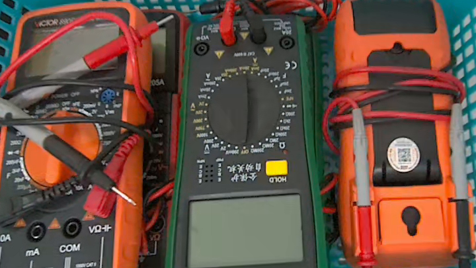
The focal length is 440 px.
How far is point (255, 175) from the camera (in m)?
0.253
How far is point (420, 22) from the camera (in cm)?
29.7
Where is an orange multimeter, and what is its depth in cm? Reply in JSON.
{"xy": [62, 254], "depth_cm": 23.1}
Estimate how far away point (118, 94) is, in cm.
25.9
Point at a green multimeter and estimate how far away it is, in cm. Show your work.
Position in the image: (247, 221)
Opposite edges: (176, 163), (320, 157)
Span in pixels = √((320 - 176)² + (163 - 157)²) = 144 px
True span ≈ 8.4 cm
Distance from the camera = focal length × true span / span in pixels = 440 × 8.4 / 144 = 25.7 cm
